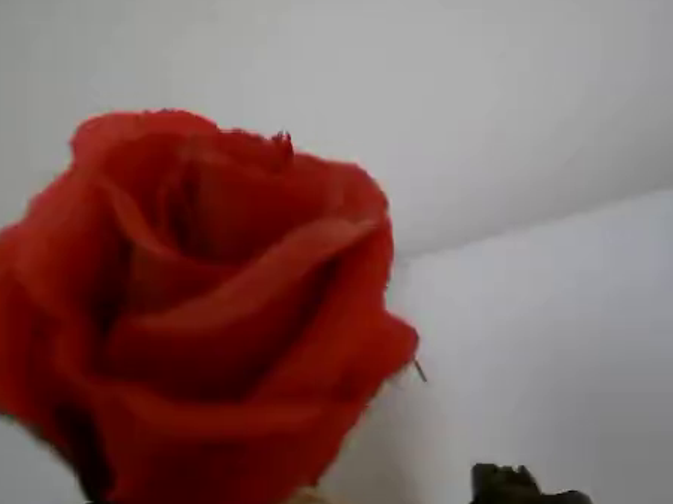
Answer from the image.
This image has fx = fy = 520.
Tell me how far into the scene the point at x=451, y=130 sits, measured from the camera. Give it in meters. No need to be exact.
It's roughly 0.37 metres from the lens.
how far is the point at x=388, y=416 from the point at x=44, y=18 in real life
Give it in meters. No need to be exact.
I get 0.32 metres.
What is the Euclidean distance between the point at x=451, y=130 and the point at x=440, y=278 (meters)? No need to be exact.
Best guess: 0.11 metres.
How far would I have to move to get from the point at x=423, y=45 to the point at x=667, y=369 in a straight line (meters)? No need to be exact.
It's about 0.25 metres.
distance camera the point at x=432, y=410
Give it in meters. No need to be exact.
The point at x=432, y=410 sits about 0.33 metres away.
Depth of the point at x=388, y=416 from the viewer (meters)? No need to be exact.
Close to 0.33 metres.
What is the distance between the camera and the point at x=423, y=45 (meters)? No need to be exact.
Depth: 0.34 metres.
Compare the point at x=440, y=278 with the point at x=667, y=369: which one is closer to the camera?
The point at x=667, y=369, I think.
